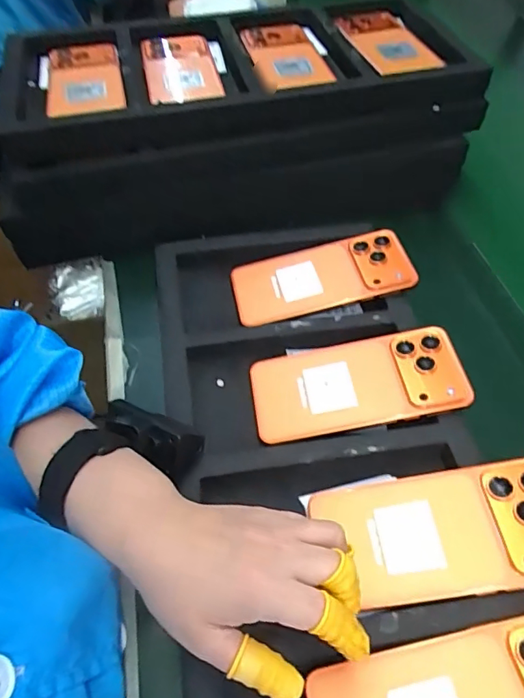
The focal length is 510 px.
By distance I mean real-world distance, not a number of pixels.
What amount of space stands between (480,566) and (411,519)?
0.047 m

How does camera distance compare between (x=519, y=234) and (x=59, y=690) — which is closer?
(x=59, y=690)

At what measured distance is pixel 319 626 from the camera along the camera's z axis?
0.788 feet

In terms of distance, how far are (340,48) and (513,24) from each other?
759mm

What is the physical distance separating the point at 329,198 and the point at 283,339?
0.185 m

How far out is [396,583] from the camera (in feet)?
1.026

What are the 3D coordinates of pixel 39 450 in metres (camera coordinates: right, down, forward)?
(-0.133, 0.060, 0.302)

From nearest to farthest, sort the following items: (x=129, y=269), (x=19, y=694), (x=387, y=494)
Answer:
(x=19, y=694)
(x=387, y=494)
(x=129, y=269)

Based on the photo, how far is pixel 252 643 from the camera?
25.1 centimetres

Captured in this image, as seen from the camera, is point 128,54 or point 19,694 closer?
point 19,694

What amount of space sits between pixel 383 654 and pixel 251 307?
0.285 metres

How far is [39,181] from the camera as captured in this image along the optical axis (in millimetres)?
470

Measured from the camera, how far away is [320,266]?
480 millimetres

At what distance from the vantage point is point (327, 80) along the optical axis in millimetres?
513

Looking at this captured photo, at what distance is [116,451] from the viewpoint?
30.9 centimetres

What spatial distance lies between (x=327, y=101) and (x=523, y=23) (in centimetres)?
79.2

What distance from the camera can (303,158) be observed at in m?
0.511

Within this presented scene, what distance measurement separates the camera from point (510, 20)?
3.506 feet

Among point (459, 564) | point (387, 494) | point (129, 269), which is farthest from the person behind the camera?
point (129, 269)

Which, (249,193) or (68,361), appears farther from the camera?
(249,193)

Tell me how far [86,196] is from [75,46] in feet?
0.643

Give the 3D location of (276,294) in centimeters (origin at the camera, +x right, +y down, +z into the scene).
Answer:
(1.4, -5.1, 46.8)

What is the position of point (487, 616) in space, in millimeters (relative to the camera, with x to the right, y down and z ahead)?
(132, 157, 296)
